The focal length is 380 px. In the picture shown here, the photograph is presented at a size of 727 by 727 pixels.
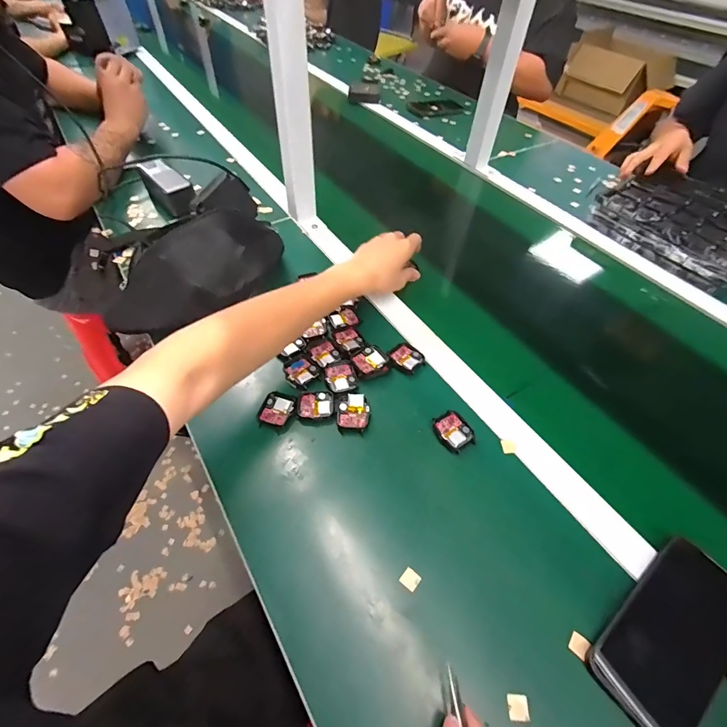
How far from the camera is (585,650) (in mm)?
320

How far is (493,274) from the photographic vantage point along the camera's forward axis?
105.8cm

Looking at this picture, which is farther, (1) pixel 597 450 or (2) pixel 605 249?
(2) pixel 605 249

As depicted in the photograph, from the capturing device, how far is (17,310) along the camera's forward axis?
143.6 cm

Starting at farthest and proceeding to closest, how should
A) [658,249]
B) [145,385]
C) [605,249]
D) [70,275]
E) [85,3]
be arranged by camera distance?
[85,3] > [70,275] > [605,249] > [658,249] > [145,385]

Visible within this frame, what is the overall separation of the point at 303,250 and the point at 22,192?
461 mm

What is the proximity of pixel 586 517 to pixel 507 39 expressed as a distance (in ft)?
2.633

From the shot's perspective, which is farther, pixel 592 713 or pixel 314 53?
pixel 314 53

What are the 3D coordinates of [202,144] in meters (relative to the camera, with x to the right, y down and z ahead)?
(-0.375, -0.509, 0.885)

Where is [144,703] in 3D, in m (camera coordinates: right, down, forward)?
(-0.230, 0.356, 0.399)

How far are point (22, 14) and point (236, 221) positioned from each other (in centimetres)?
162.4

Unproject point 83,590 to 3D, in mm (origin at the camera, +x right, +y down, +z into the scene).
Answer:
(-682, 554, 929)

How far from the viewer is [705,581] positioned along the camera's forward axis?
34.4 centimetres

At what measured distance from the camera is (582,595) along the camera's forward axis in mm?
357

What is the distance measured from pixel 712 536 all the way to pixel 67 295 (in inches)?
48.32

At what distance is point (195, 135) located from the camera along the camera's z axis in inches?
36.01

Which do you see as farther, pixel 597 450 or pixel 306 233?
pixel 306 233

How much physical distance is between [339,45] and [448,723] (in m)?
1.863

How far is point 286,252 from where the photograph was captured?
0.744 meters

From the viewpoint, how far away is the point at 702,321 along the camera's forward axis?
2.122 feet

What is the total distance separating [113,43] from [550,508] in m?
1.707

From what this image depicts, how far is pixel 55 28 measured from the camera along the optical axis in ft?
3.964

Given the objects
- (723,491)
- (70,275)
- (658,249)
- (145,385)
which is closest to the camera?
(145,385)
